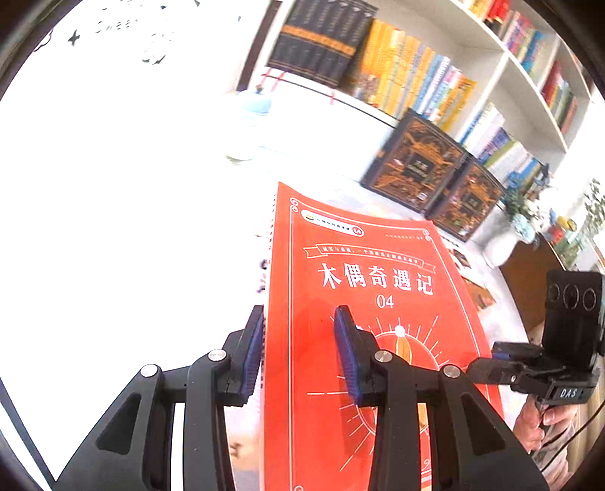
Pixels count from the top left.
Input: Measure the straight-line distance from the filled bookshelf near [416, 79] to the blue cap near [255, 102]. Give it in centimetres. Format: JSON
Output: {"estimate_cm": 39.2}
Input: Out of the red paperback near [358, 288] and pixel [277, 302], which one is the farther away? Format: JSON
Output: {"estimate": "red paperback near [358, 288]"}
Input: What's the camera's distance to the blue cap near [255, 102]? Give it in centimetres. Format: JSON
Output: {"estimate_cm": 34.3}
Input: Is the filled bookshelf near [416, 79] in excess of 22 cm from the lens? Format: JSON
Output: {"estimate": true}
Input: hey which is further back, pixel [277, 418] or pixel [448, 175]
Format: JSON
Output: {"estimate": "pixel [448, 175]"}
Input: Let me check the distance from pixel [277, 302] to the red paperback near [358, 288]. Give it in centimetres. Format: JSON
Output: {"estimate_cm": 5.8}
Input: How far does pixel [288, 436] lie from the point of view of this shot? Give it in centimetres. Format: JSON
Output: {"estimate_cm": 7.6}
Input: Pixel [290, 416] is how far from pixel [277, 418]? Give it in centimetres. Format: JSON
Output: {"estimate_cm": 0.6}
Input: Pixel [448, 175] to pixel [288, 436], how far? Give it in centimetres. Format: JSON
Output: {"estimate_cm": 64.3}
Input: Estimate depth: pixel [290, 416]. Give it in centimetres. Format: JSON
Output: {"estimate_cm": 8.3}
